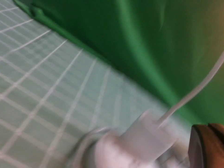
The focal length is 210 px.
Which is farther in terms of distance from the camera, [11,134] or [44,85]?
[44,85]

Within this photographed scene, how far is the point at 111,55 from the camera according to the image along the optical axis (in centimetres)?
63.1

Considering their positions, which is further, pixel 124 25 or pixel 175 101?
pixel 175 101

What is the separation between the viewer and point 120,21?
1.866ft

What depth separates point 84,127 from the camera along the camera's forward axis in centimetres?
38.4

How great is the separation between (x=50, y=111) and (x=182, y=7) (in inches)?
15.78

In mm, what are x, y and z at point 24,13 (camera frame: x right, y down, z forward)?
(-238, -194, 602)

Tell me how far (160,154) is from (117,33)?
0.364 metres

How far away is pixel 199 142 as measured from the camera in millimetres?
96

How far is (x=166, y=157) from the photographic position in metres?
0.414

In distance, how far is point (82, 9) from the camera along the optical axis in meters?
0.587

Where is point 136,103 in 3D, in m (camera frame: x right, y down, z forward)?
(0.072, 0.057, 0.613)

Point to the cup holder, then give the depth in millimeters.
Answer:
(147,137), 327 millimeters

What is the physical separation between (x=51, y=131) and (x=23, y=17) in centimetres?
37.6

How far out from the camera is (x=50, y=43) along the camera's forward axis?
1.828 feet

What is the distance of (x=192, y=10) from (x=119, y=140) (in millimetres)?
372

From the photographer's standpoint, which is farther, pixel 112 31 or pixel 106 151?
pixel 112 31

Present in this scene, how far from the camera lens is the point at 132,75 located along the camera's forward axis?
0.646m
